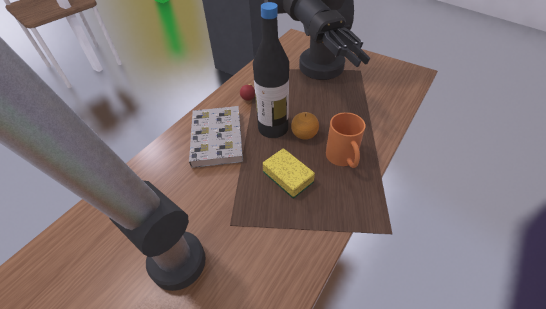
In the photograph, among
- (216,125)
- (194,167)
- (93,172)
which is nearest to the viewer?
(93,172)

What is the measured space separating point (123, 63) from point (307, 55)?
6.293 feet

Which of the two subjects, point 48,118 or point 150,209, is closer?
point 48,118

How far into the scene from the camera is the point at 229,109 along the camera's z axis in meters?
0.80

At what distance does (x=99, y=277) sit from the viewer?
54.8 centimetres

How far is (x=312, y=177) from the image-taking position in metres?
0.65

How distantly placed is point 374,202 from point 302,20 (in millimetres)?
423

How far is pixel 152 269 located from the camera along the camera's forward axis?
0.52 meters

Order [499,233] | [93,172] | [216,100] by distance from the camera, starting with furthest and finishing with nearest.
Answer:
[499,233] > [216,100] > [93,172]

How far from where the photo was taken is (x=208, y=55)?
7.850ft

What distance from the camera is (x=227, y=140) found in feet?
2.38

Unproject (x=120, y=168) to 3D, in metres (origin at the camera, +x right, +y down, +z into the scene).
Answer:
(-0.162, 0.015, 0.331)

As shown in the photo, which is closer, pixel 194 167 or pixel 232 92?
pixel 194 167

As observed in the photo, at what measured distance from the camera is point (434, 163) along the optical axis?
1.64m

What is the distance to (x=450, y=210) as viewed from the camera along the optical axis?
4.775 ft

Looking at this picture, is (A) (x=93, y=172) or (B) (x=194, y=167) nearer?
(A) (x=93, y=172)

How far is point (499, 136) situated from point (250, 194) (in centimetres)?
173.5

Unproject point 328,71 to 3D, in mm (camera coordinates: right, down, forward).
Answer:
(158, -237, 883)

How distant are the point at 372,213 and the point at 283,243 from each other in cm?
18.7

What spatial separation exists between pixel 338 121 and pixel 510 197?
1314 millimetres

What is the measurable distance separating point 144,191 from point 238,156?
0.33 metres

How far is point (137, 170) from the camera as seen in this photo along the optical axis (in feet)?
2.31

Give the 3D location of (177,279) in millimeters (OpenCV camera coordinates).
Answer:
(-156, 204, 508)
